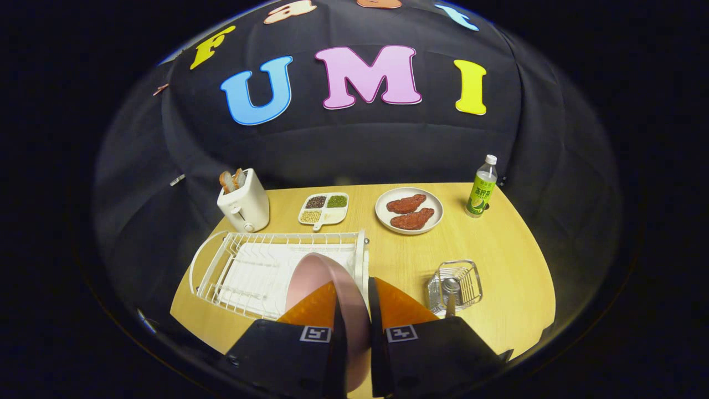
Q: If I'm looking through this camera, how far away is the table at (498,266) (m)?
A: 0.33
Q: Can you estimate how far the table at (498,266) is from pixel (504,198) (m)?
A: 0.33
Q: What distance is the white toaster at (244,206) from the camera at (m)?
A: 0.43
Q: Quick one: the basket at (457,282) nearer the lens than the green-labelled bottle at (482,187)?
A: Yep.
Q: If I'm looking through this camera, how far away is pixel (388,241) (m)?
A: 0.45
